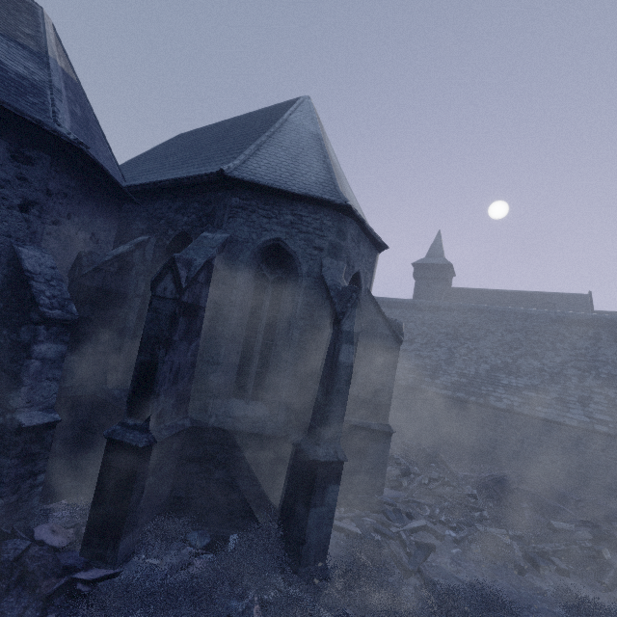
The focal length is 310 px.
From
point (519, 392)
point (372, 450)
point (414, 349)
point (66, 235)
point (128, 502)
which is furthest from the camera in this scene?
point (414, 349)

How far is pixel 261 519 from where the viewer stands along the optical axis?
20.1ft

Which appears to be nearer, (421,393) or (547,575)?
(547,575)

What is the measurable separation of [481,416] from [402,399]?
396 centimetres

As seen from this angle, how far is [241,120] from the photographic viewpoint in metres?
10.8

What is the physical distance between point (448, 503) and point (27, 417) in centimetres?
1051

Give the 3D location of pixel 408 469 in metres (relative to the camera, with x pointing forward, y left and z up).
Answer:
(10.52, -3.40, -5.47)

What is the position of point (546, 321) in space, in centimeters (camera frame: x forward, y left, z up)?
(1947, -1500, -82)

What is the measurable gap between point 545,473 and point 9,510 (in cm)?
1839

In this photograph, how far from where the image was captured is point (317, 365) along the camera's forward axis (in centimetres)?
628

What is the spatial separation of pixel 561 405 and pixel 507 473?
414 centimetres

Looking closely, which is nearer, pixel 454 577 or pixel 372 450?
pixel 454 577

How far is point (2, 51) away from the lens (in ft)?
19.7

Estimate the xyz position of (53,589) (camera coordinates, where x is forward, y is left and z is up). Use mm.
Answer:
(4121, 3406, -3754)

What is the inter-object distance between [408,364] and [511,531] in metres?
10.6

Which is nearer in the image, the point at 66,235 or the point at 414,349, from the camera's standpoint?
the point at 66,235

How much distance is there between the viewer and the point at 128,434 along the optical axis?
193 inches

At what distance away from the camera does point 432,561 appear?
6.87m

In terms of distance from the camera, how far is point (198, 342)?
20.2ft

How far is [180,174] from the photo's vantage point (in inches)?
300

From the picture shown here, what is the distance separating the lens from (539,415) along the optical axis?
14.3 meters

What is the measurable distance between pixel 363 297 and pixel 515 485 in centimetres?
900

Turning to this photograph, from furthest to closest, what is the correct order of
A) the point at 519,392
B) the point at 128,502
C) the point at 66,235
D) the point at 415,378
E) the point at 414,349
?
the point at 414,349 → the point at 415,378 → the point at 519,392 → the point at 66,235 → the point at 128,502
